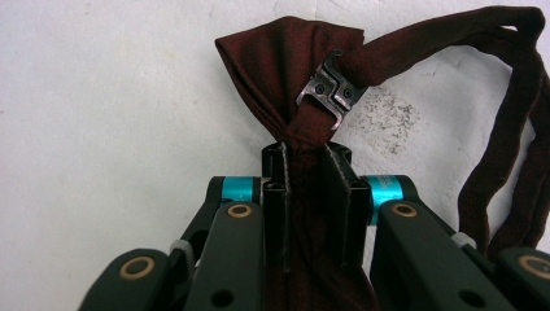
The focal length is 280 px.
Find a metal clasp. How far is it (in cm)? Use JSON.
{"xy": [328, 87], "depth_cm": 9.2}
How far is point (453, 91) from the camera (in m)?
0.12
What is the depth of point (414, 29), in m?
0.09
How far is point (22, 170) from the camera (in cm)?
13.2
